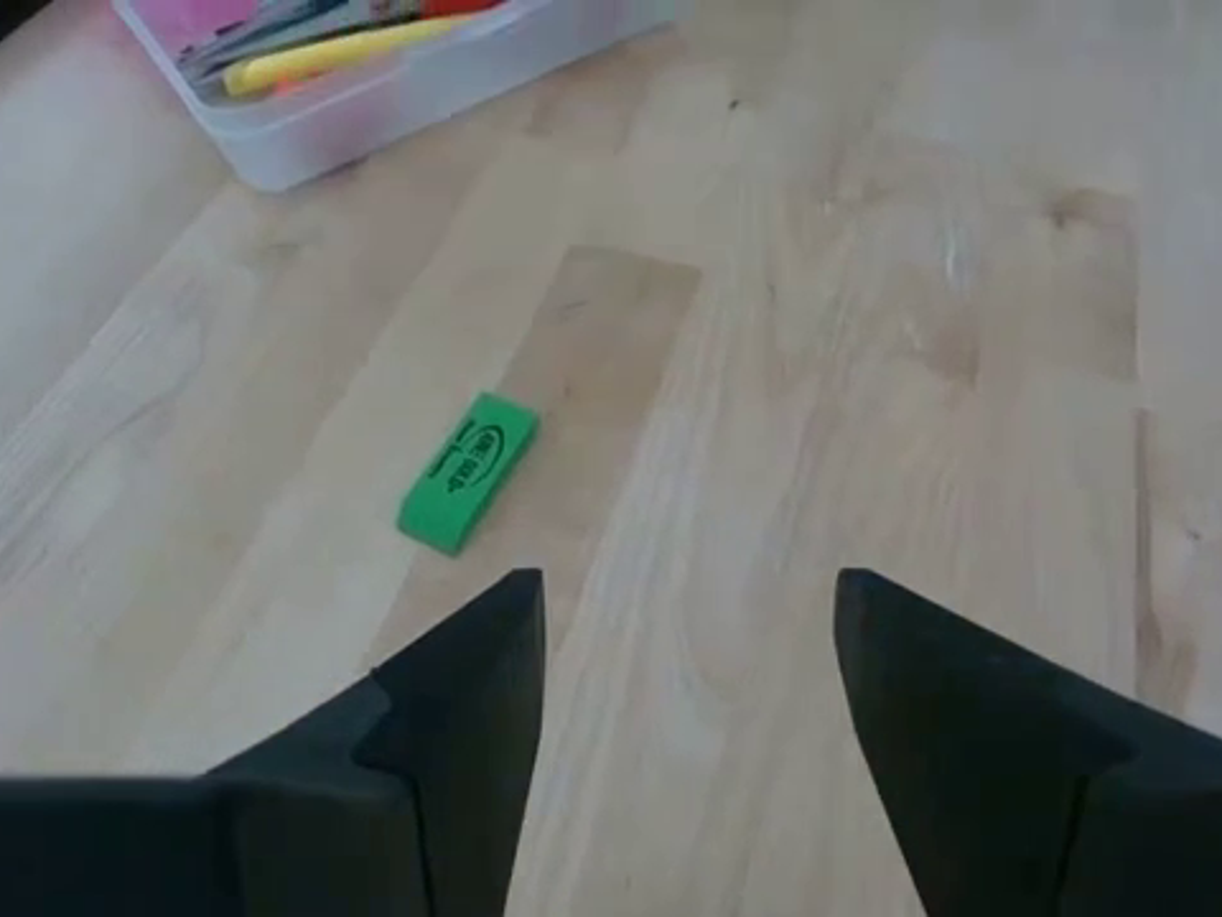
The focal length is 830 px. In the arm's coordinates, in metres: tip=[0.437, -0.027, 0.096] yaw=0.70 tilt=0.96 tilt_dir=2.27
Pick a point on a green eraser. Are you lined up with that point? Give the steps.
Green eraser: at (456, 485)
Where the gripper would land if lowered straight down: (667, 794)
Offset right in the picture ≈ -0.057 m
Offset up in the picture ≈ 0.082 m
Picture right, in the arm's axes = (cos(yaw), sin(yaw)) = (cos(0.70), sin(0.70)) = (0.765, 0.644)
Picture up, in the arm's axes = (-sin(yaw), cos(yaw)) = (-0.644, 0.765)
Move = offset right × picture right + offset up × picture up = -0.057 × (0.765, 0.644) + 0.082 × (-0.644, 0.765) = (-0.096, 0.026) m
Goal = tip + move = (0.437, -0.027) + (-0.096, 0.026) = (0.341, -0.001) m
Length of the move = √((-0.096)² + 0.026²) = 0.099 m
Lined up (within 0.02 m)? 0.099 ≥ 0.02, so no
